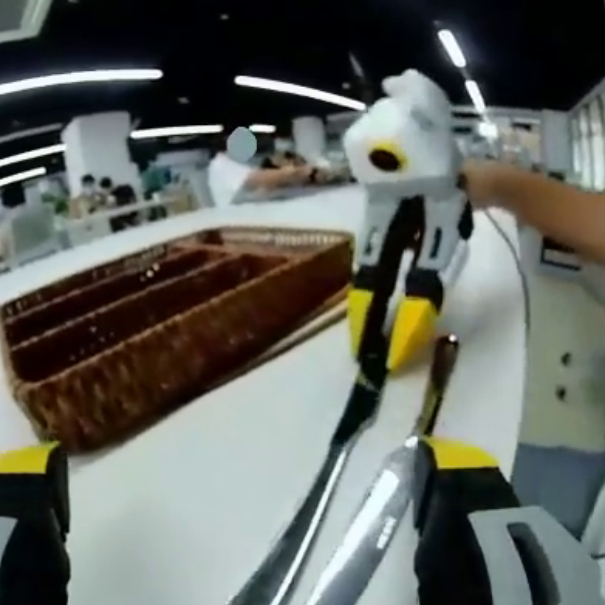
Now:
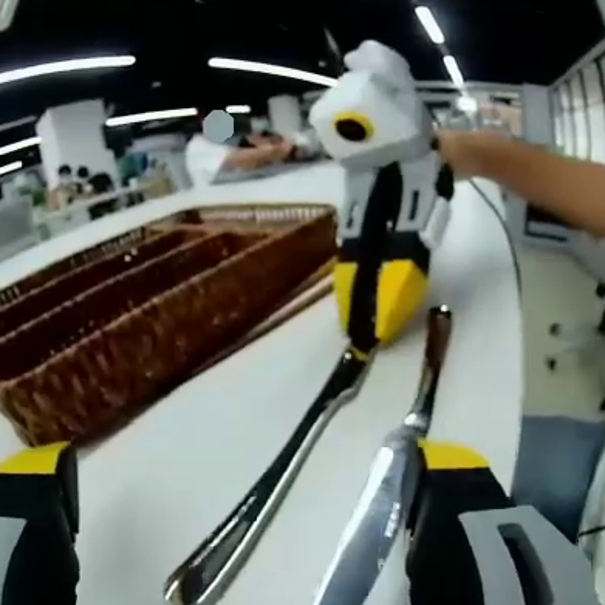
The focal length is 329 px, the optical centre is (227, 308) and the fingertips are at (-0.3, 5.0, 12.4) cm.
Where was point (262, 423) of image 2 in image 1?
[274, 445]
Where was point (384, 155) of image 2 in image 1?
[412, 187]
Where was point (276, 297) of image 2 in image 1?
[291, 321]
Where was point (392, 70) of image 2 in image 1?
[431, 102]
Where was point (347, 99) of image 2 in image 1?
[383, 129]
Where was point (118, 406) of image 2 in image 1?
[134, 414]
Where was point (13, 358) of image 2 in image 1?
[35, 361]
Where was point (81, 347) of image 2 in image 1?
[104, 356]
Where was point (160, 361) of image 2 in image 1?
[175, 375]
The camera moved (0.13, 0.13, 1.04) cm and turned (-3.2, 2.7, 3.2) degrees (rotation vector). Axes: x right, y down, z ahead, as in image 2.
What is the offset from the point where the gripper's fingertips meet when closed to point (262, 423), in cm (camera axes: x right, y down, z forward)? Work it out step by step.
Match in image 1: (274, 445)
Lens distortion: small
Corrected for the turn = (274, 445) rotated by (3.2, -2.7, -3.2) degrees = (264, 421)
Disparity in x = 264 − 262 = 2 px, too small to triangulate
Estimated depth ≈ 15.7 cm
Right of the camera ≈ 1.7 cm
Down from the camera ≈ 5.7 cm
Offset = (right, down, depth) − fingertips = (1.7, 5.7, 15.7) − (-0.3, 5.0, 12.4) = (2.0, 0.7, 3.3) cm
Between the fingers? no
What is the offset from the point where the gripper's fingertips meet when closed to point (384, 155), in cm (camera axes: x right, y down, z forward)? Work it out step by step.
Match in image 1: (412, 187)
Lens distortion: too large to triangulate
Estimated depth ≈ 19.4 cm
Right of the camera ≈ 11.0 cm
Down from the camera ≈ -10.8 cm
Offset = (right, down, depth) − fingertips = (11.0, -10.8, 19.4) − (-0.3, 5.0, 12.4) = (11.3, -15.8, 7.0) cm
Between the fingers? no
